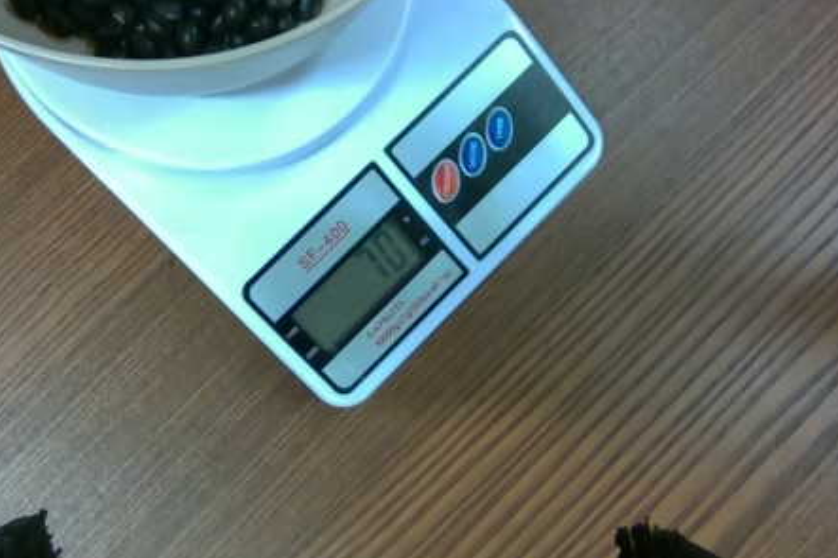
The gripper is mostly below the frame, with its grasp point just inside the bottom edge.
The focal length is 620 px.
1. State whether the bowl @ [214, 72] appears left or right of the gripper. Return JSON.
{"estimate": "left"}
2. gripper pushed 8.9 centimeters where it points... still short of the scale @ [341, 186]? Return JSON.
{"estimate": true}
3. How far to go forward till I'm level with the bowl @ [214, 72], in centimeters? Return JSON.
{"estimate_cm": 8.4}
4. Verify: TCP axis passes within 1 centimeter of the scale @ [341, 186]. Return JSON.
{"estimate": false}
